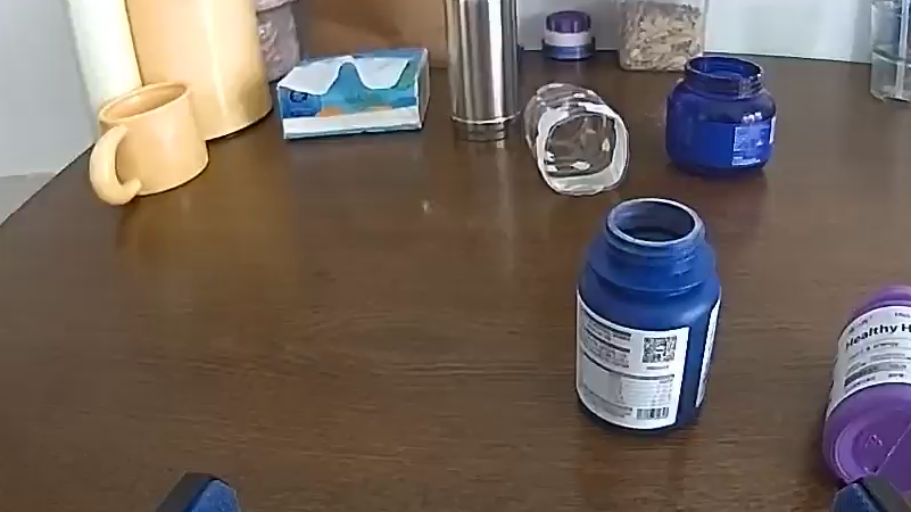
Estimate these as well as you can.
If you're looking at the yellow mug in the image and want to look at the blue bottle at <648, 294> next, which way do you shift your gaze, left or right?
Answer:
Right
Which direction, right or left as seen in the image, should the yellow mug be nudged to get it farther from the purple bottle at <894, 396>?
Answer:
Left
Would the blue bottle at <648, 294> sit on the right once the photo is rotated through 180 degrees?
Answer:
No
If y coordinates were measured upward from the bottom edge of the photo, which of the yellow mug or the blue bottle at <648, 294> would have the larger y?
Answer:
The yellow mug
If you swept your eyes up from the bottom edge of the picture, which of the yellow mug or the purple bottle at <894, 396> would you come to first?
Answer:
The purple bottle
